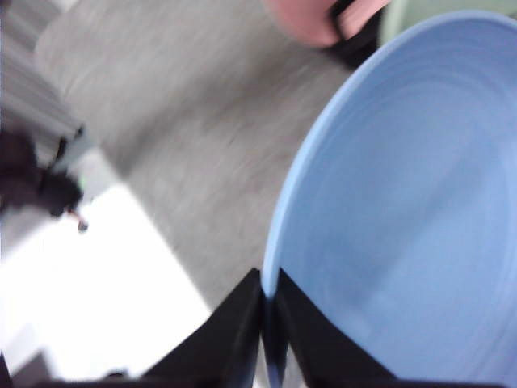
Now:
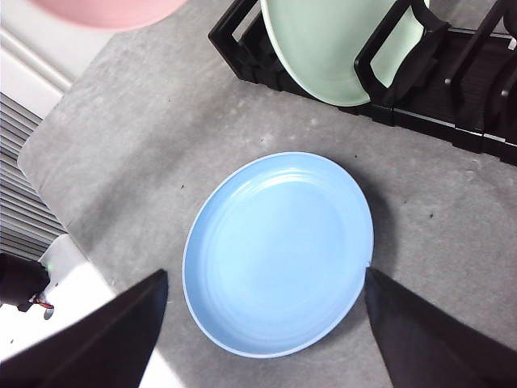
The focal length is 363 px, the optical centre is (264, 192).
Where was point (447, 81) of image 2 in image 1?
out of view
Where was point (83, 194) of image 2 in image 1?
[119, 116]
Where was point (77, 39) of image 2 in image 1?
out of view
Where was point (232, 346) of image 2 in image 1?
hidden
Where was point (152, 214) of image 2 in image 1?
[197, 160]
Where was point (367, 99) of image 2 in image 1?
hidden
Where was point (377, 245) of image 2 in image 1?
hidden
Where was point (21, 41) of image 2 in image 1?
out of view
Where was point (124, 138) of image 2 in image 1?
[167, 66]
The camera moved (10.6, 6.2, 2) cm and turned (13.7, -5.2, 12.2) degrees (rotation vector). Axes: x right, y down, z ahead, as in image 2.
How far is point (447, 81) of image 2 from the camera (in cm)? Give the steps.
In image 1: out of view, so can't triangulate
Depth ≈ 27.4 cm
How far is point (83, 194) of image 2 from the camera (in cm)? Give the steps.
In image 1: (119, 116)
Lens distortion: small
Without the rotation = (119, 116) rotated by (-13.7, 5.2, -12.2) degrees = (154, 232)
Disparity in x = 154 - 83 = 71 px
Pixels from centre = 154 - 264 = -110 px
Depth = (focal length × move right - pixels from centre × move ahead) / disparity = (363 × 10.6 - (-110) × 2) / 71 = (3847.8 - (-220)) / 71 = 4067.8 / 71 = 57.3 cm
